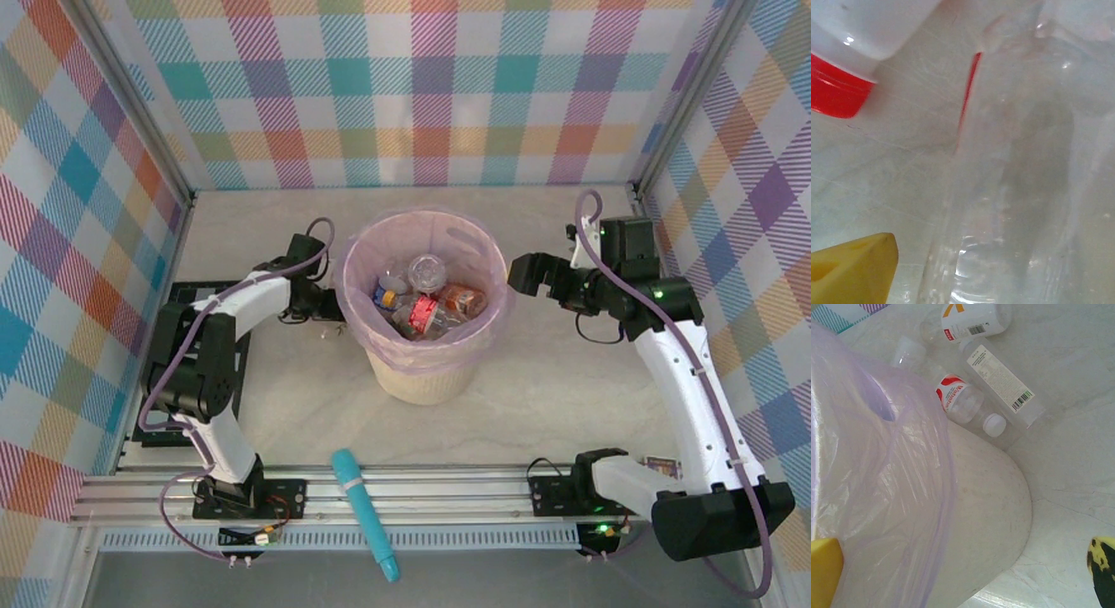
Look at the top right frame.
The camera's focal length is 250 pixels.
gripper line to the red-capped bottle at (830, 88), vertical (wrist cam) (inches; use signs: + is down): -2.1
the red-capped bottle at (830, 88) sideways correction (inches; count right as positive): -2.5
fingers to the red-capped bottle at (830, 88) forward along the gripper's axis (inches): 1.1
